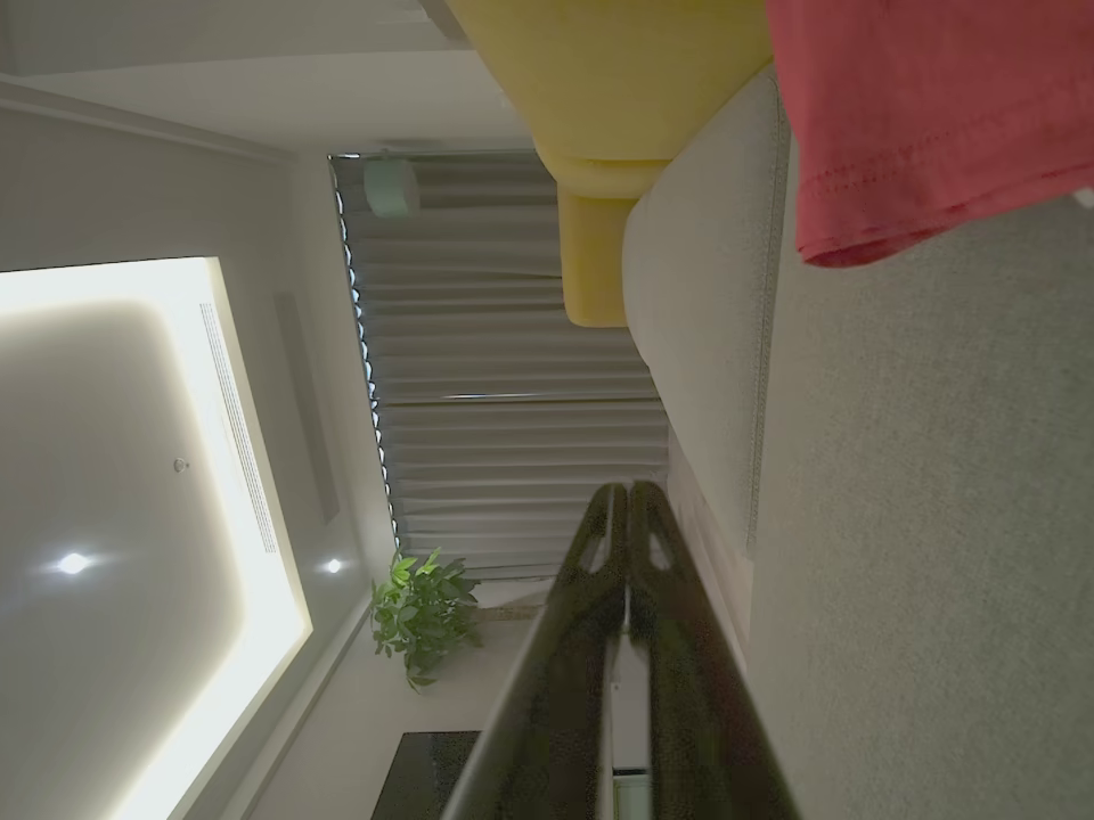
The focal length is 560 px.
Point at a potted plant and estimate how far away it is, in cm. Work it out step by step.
Location: (422, 613)
Opposite edges: (374, 625), (472, 616)
Size in pixels = sqrt((472 - 374)^2 + (625 - 616)^2) = 98 px
Actual size: about 58.5 cm
Depth = focal length * actual size / size in pixels = 560 * 58.5 / 98 = 334.3 cm
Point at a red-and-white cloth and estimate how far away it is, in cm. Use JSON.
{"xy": [973, 106], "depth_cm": 11.7}
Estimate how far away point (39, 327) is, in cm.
185.2
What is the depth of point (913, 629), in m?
0.206
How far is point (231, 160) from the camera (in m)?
2.771
